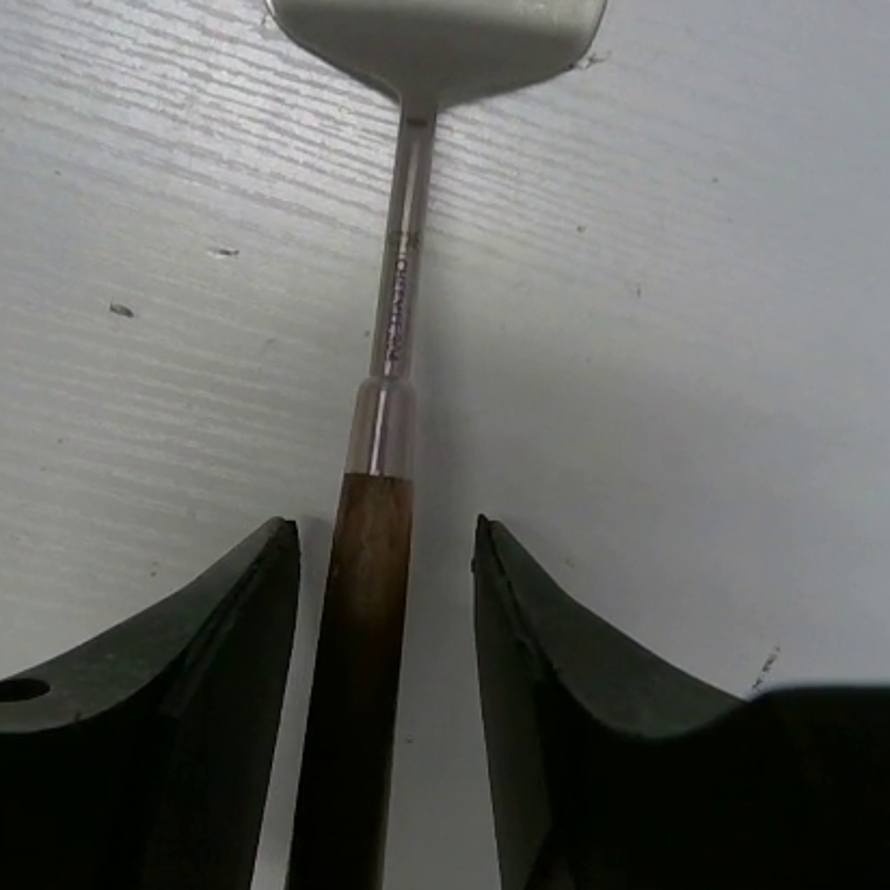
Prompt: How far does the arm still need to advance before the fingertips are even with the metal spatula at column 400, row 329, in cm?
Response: Close to 2.2 cm.

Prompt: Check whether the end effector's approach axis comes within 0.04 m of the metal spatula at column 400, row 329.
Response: Yes

